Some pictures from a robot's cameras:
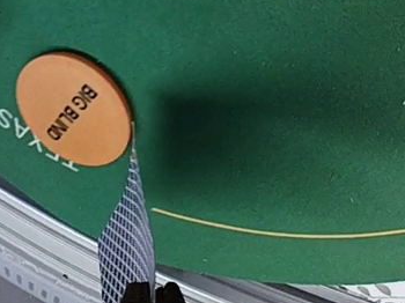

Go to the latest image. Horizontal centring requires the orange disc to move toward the right.
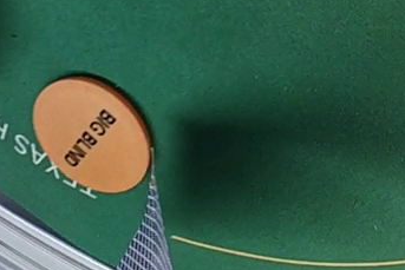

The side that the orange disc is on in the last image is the left.
